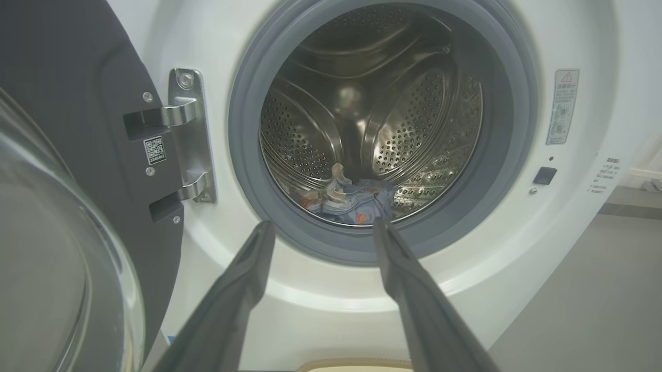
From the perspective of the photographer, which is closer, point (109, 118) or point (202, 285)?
point (109, 118)

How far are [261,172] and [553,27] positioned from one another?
0.298 meters

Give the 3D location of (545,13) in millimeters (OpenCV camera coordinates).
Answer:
(174, -151, 193)

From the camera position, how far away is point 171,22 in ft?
0.620

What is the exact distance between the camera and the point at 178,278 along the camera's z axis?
351 mm

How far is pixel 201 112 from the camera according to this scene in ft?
0.755

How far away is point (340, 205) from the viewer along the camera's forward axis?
1.541 ft

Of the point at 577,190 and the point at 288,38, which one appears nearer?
the point at 288,38

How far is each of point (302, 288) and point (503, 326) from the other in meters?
0.346

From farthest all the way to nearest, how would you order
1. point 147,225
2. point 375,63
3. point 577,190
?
1. point 375,63
2. point 577,190
3. point 147,225

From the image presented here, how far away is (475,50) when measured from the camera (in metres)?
0.254

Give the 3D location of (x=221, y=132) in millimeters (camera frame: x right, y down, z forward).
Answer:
(-109, -65, 246)

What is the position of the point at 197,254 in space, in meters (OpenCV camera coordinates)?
(-0.173, 0.073, 0.322)

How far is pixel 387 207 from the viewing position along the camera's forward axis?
0.480 m

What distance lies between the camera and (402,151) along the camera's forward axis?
612 mm

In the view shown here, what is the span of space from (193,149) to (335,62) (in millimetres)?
399

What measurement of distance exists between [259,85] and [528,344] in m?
0.829

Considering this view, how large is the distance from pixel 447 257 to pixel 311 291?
0.203 metres

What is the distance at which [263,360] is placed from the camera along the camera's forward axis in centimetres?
48.7

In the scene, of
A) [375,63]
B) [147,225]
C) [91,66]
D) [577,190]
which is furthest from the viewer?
[375,63]

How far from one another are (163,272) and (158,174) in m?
0.093

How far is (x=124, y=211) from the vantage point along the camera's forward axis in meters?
0.173
